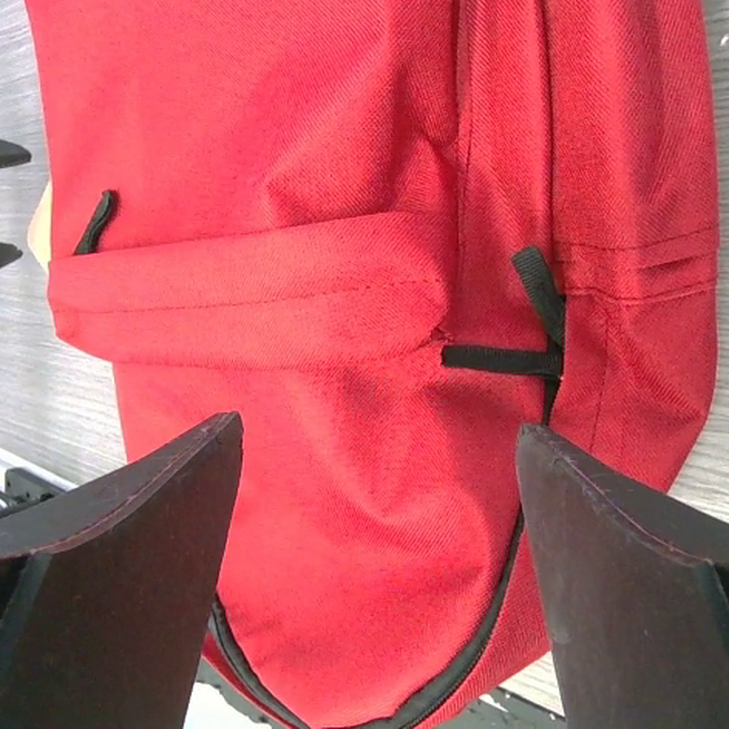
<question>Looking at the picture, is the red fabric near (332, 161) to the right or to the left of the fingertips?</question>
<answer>Left.</answer>
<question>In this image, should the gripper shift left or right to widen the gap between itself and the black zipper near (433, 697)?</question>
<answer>Left.</answer>
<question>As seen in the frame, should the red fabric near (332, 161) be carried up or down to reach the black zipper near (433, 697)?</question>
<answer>Down.</answer>
